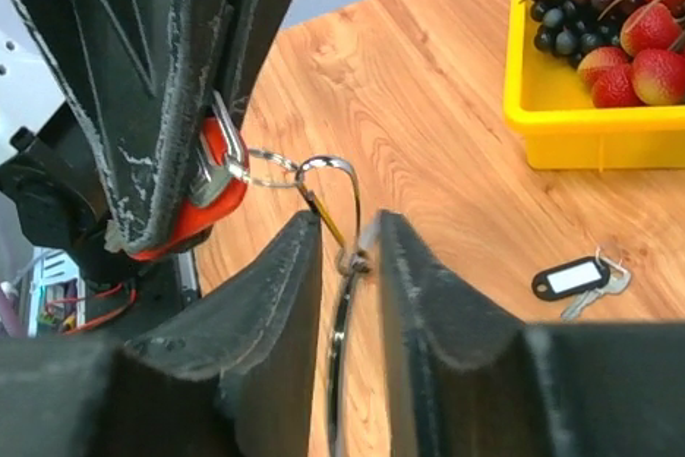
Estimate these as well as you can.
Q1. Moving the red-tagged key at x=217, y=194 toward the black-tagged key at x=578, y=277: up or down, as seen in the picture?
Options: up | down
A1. down

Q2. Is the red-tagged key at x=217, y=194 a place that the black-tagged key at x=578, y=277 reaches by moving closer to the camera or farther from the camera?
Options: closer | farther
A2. closer

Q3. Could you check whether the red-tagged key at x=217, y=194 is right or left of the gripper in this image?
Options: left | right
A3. left

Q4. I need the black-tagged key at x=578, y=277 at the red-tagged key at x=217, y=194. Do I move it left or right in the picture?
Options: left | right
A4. left

